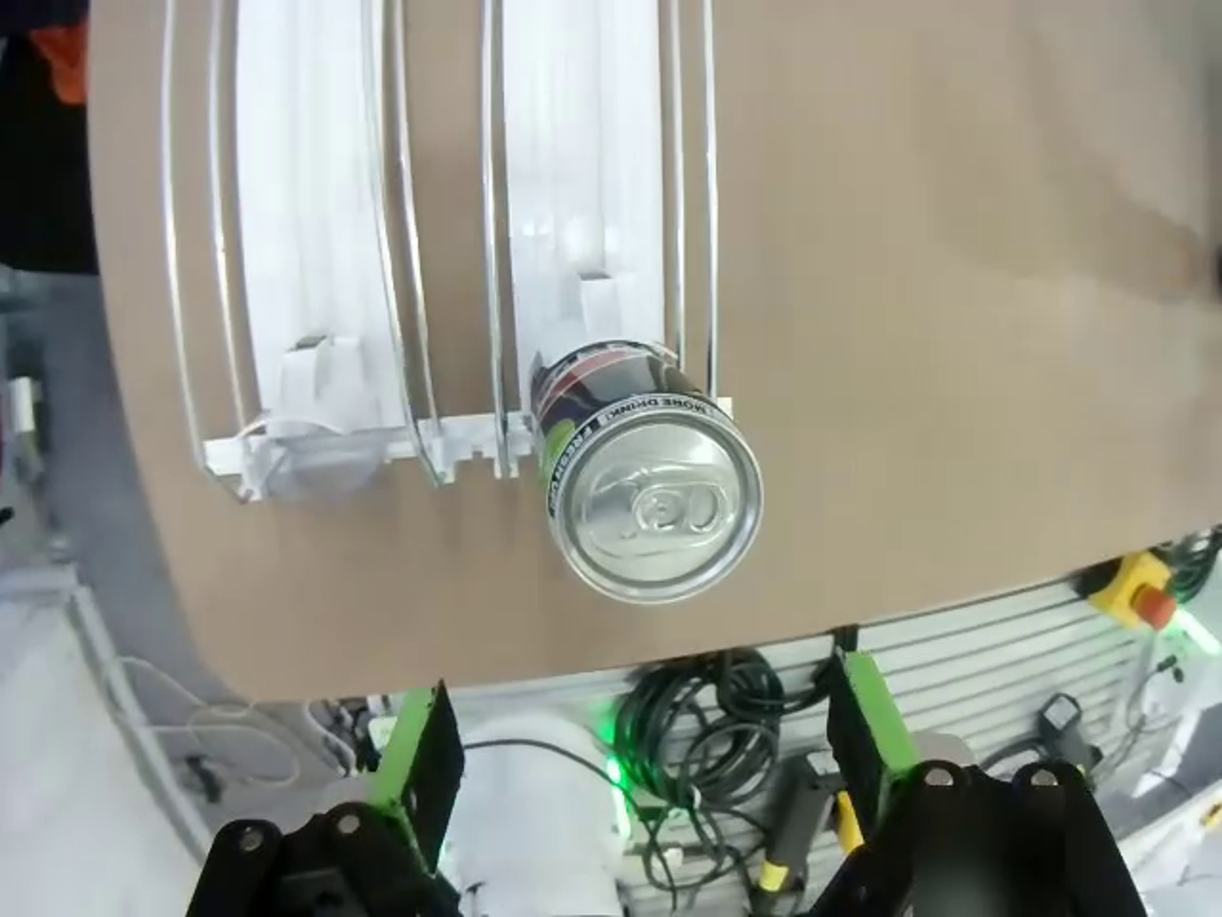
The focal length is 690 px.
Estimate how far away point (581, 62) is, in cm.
25.4
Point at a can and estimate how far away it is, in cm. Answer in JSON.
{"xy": [652, 472], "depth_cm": 16.9}
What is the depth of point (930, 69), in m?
0.277
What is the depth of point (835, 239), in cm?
30.4
